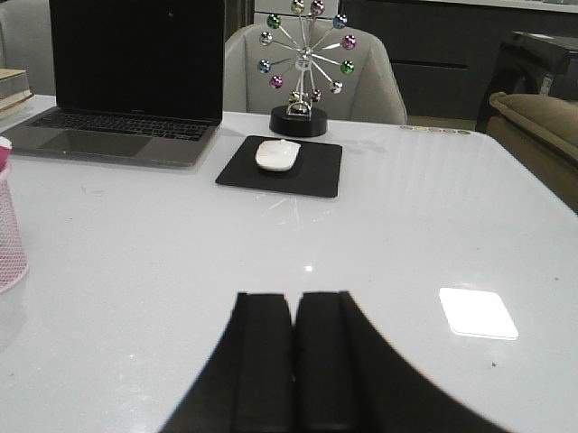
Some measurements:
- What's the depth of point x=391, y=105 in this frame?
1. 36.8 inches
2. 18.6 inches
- 1.
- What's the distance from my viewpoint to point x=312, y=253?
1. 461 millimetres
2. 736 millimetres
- 1.
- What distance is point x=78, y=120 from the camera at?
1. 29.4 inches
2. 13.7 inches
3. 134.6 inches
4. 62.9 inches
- 1.
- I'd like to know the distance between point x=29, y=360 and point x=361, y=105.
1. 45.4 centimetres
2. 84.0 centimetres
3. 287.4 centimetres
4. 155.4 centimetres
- 2.
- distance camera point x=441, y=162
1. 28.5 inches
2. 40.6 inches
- 1.
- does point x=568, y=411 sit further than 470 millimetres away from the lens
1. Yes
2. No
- 2.
